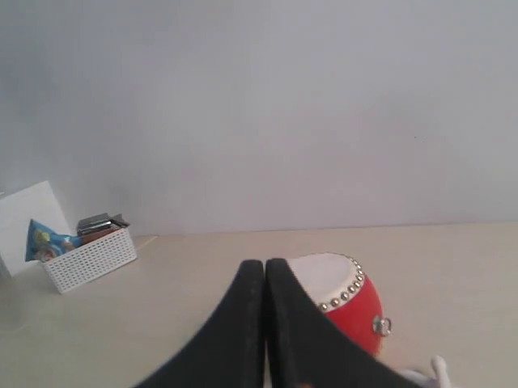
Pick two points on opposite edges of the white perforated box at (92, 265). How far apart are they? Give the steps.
True span ≈ 8.3 cm
Endpoints: (84, 245), (98, 277)
Span in the image = √((98 - 84)² + (277 - 245)²) = 35 px
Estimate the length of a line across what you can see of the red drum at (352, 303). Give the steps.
True span ≈ 11.5 cm
Endpoints: (313, 254), (381, 338)
Span in the image = √((381 - 313)² + (338 - 254)²) = 108 px
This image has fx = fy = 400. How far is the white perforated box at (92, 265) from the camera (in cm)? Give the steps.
Depth = focal length · true span / span in the image = 400 · 8.3 / 35 = 94.9 cm
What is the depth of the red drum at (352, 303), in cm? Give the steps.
Depth = focal length · true span / span in the image = 400 · 11.5 / 108 = 42.6 cm
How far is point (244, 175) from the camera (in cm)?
84.0
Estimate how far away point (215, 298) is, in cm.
67.1
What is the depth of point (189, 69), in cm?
79.2
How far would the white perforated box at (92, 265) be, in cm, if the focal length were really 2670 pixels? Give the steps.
Depth = focal length · true span / span in the image = 2670 · 8.3 / 35 = 633.2 cm
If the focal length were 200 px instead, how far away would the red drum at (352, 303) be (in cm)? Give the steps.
Depth = focal length · true span / span in the image = 200 · 11.5 / 108 = 21.3 cm
